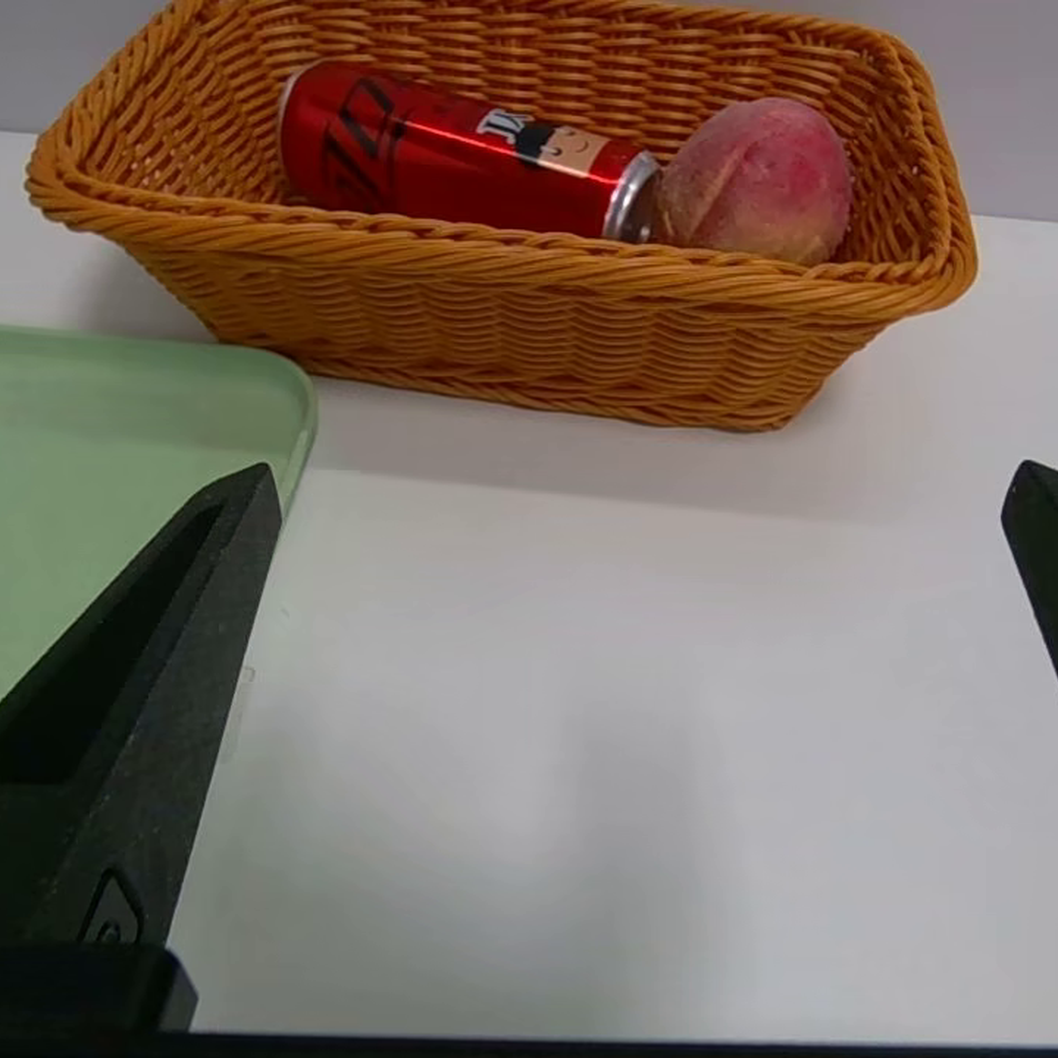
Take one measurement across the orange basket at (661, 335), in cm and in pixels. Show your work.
True size ≈ 29.6 cm
Edge pixels: (36, 149), (973, 245)
Size in the image = √((973 - 36)² + (245 - 149)²) = 942 px
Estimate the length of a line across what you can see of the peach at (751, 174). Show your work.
True size ≈ 6.7 cm
Edge pixels: (669, 163), (850, 189)
Size in the image = √((850 - 669)² + (189 - 163)²) = 183 px
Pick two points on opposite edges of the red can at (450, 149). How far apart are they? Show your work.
True size ≈ 15.4 cm
Edge pixels: (279, 128), (656, 175)
Size in the image = √((656 - 279)² + (175 - 128)²) = 380 px
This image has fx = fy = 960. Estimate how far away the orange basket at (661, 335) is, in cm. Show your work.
Distance = focal length · true size / size in the image = 960 · 29.6 / 942 = 30.2 cm
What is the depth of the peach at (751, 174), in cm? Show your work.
Distance = focal length · true size / size in the image = 960 · 6.7 / 183 = 35.1 cm
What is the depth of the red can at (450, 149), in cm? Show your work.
Distance = focal length · true size / size in the image = 960 · 15.4 / 380 = 38.9 cm
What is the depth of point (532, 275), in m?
0.282
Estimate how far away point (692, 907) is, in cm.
24.4
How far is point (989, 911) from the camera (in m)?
0.247
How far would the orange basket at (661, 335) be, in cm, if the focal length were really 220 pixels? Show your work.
Distance = focal length · true size / size in the image = 220 · 29.6 / 942 = 6.9 cm
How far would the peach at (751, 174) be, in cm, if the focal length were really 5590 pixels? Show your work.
Distance = focal length · true size / size in the image = 5590 · 6.7 / 183 = 204.7 cm
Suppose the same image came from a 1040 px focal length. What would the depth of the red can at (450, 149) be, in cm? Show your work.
Distance = focal length · true size / size in the image = 1040 · 15.4 / 380 = 42.1 cm
